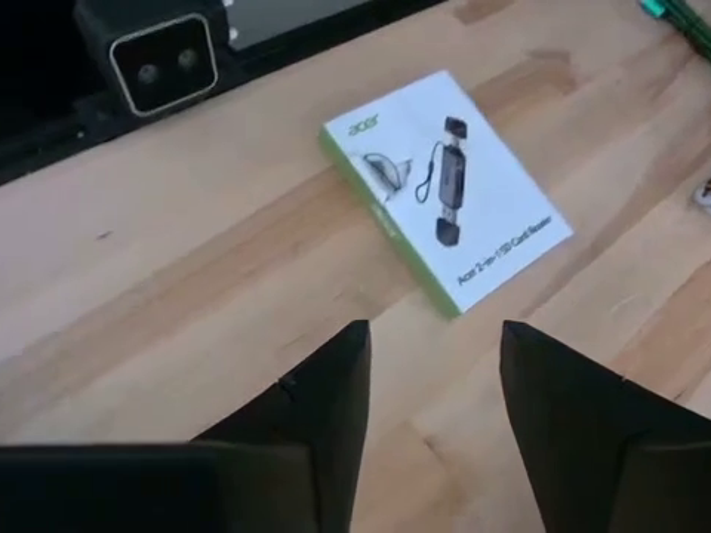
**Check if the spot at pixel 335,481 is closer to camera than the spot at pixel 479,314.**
yes

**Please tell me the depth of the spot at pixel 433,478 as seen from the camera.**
206 mm, roughly.

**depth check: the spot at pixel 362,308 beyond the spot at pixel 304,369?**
yes

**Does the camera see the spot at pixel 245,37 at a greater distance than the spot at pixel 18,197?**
yes

